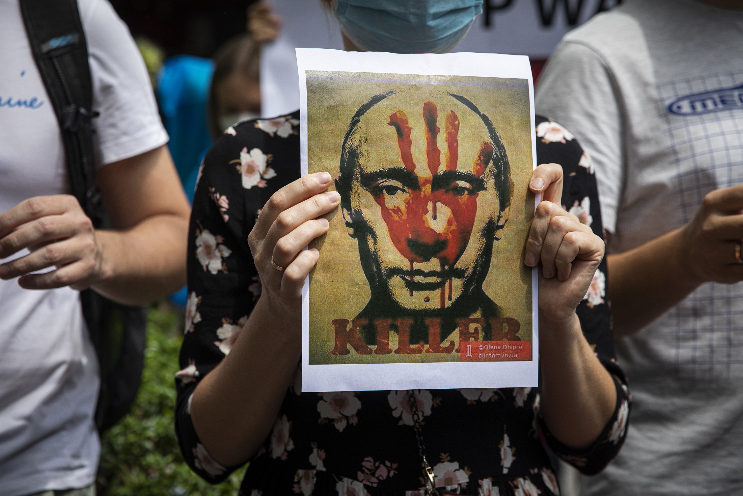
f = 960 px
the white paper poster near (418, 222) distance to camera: 847 millimetres
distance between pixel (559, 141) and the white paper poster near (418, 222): 199 millimetres
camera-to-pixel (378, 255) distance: 839 millimetres
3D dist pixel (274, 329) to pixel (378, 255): 112 millimetres
